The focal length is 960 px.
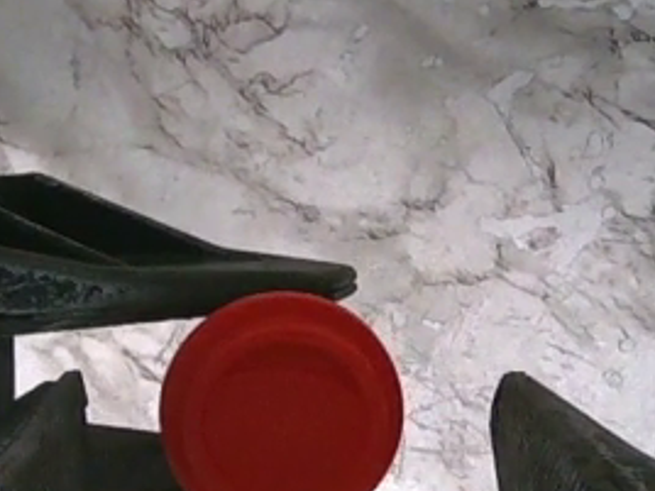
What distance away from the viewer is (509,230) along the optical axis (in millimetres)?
356

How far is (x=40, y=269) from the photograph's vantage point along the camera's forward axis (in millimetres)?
142

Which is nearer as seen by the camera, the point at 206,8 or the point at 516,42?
the point at 516,42

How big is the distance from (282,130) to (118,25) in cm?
10.4

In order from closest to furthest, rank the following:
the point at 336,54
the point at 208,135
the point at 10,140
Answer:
the point at 336,54 < the point at 208,135 < the point at 10,140

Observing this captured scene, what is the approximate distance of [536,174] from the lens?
1.158 ft

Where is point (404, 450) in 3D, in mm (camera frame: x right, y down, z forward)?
(30, 79, 368)

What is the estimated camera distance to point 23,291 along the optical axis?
0.464ft

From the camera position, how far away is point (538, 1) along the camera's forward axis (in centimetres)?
35.7

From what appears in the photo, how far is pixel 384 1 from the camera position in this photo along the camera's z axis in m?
0.385

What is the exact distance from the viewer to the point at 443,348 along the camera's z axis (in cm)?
36.4

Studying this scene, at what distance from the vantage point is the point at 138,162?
0.435m

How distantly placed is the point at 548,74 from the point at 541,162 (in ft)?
0.105

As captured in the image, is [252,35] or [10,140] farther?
[10,140]

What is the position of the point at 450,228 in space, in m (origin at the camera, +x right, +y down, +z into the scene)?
(0.047, -0.006, 0.366)

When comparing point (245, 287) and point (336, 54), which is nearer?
point (245, 287)

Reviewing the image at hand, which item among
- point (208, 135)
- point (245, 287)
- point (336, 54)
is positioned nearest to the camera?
point (245, 287)

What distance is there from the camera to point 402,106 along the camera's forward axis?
1.242 feet

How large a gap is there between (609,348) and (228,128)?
0.599ft

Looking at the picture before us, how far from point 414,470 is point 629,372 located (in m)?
0.089

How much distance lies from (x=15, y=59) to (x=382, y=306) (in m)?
0.232

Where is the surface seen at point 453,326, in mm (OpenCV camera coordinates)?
(47, 31, 363)

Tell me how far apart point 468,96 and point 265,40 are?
3.73 inches
